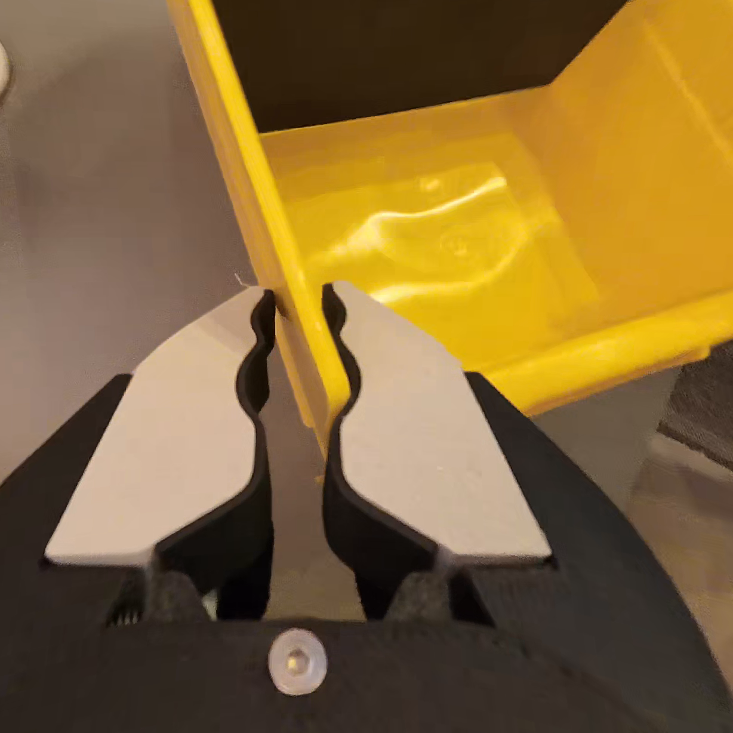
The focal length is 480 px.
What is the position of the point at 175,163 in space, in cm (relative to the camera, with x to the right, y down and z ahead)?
(-10.8, -11.4, 24.6)

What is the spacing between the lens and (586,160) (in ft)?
0.781

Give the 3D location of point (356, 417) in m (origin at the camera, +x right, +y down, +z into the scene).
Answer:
(-0.003, 0.008, 0.085)

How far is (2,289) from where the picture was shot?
22.0 centimetres

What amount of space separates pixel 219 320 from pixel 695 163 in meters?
0.205

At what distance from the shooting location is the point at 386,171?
222 mm

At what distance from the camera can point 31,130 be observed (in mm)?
228

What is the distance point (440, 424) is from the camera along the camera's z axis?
0.086 metres

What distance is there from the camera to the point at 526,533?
0.233 ft

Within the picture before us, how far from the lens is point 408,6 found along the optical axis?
0.165 metres

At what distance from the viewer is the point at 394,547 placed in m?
0.071

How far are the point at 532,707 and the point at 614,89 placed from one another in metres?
0.249

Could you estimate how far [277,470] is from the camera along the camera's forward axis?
9.80 inches

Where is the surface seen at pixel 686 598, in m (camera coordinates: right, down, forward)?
(0.181, 0.132, 0.323)
